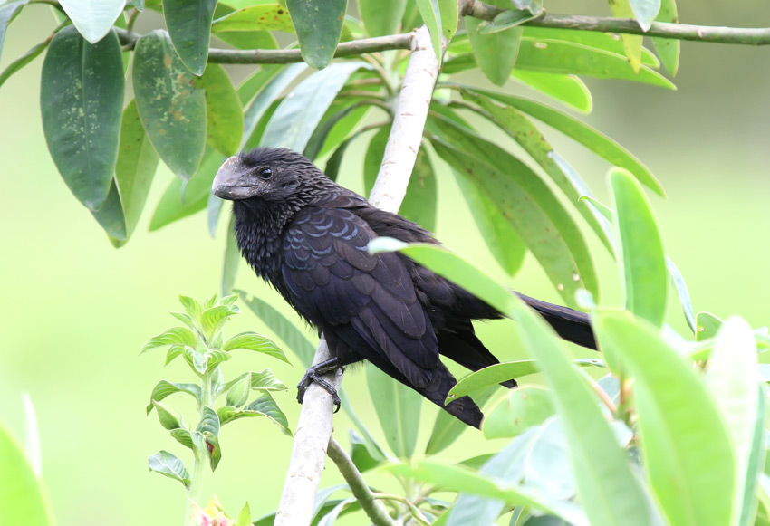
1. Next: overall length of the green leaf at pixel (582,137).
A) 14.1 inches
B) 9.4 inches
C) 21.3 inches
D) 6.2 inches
D
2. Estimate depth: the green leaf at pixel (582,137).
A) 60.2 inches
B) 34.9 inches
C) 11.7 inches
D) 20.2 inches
B
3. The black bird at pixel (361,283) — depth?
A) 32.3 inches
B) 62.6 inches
A
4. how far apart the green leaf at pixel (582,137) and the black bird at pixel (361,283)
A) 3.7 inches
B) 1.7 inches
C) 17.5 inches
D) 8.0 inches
D
